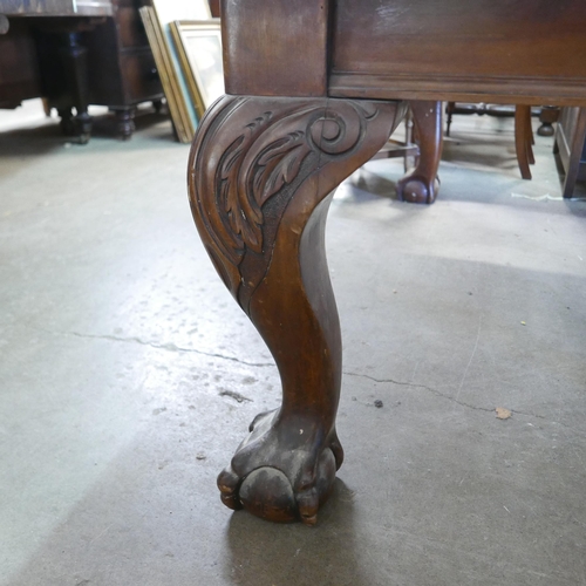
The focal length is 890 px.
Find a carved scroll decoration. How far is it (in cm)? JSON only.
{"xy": [261, 169], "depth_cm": 97.0}
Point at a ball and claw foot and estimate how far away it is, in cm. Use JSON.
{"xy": [281, 470], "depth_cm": 111.5}
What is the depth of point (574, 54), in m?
0.870
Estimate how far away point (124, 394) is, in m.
1.436
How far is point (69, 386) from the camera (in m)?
1.460
